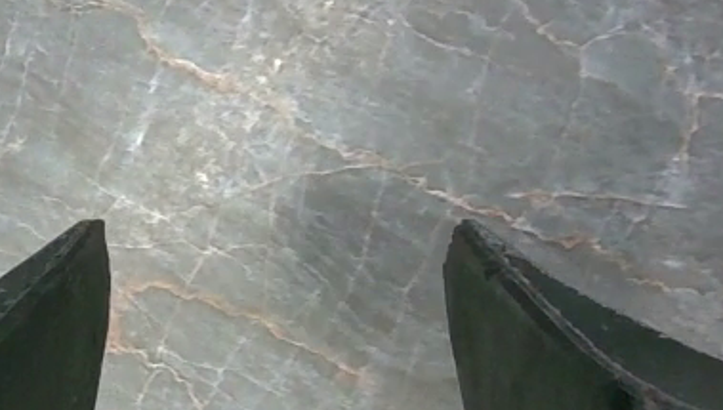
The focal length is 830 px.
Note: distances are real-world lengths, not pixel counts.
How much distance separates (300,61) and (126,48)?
0.150 ft

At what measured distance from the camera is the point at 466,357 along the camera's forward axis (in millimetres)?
136

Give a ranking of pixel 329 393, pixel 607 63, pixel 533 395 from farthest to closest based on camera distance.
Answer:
pixel 329 393 → pixel 607 63 → pixel 533 395

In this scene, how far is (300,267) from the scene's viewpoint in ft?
0.657

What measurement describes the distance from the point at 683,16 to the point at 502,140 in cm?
4.6

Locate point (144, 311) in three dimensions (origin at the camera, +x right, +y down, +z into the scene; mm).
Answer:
(-56, 27, 209)

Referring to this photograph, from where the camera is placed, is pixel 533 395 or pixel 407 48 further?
pixel 407 48

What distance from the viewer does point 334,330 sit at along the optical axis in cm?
20.1

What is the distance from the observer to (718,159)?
18.1cm

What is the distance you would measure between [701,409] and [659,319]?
4.75 inches

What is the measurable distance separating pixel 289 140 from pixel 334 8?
0.108 feet

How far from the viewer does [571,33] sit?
183mm

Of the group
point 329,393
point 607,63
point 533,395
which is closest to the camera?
point 533,395

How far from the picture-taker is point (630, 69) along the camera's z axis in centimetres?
18.2

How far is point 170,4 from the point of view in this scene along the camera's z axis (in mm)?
199

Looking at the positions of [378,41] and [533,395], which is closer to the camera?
[533,395]

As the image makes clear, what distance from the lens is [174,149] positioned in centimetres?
20.3

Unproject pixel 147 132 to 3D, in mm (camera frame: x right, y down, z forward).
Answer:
(-54, -18, 204)

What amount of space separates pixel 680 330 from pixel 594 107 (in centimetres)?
5.1

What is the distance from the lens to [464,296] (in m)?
0.135

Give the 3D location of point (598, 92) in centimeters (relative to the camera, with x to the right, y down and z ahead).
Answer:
(5.1, -2.5, 18.3)

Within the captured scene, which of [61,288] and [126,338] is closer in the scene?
[61,288]

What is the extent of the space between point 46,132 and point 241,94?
55mm
